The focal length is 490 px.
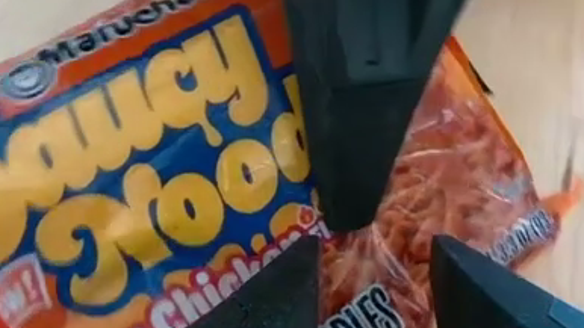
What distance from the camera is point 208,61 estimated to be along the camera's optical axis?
104mm

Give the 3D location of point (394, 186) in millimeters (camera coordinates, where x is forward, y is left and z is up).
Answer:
(114, -24, -5)

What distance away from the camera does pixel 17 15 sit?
206 mm

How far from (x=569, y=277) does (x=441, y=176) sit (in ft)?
0.193

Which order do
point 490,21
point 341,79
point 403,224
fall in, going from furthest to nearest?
point 490,21
point 403,224
point 341,79

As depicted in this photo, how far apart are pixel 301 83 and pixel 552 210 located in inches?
3.87

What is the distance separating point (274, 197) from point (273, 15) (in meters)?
0.040

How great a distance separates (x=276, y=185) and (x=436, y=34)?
0.045m

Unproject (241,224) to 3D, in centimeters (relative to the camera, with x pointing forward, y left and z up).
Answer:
(10.4, 1.0, -1.3)

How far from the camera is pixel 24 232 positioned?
9.2cm

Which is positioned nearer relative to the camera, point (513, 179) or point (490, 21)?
point (513, 179)

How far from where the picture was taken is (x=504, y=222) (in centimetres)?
12.4

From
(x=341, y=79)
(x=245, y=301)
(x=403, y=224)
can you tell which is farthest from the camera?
(x=403, y=224)

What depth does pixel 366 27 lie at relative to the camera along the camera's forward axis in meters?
0.091

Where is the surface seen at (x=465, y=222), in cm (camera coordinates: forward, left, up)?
(12.0, -4.3, -1.5)

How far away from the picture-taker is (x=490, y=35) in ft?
0.616

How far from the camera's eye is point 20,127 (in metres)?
0.091

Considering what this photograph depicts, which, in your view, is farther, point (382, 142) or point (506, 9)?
point (506, 9)

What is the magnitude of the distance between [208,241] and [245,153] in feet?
0.065

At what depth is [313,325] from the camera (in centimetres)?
8.9

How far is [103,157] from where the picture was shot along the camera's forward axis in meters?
0.096

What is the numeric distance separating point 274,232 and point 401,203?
0.031m

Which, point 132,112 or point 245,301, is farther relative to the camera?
point 132,112
